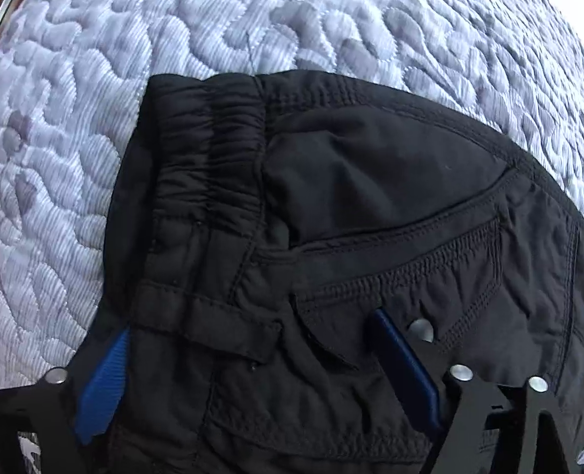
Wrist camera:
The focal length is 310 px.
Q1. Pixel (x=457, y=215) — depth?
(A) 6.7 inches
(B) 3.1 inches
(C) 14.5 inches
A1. A

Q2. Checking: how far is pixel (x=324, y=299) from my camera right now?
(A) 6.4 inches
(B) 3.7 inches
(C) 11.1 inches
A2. A

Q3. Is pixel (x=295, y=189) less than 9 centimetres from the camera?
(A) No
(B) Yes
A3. A

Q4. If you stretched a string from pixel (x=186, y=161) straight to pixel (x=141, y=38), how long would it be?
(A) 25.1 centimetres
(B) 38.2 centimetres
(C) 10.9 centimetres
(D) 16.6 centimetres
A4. C

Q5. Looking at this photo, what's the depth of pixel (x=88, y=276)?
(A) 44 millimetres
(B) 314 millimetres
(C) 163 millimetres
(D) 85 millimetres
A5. C

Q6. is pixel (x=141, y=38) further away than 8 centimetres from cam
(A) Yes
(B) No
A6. A

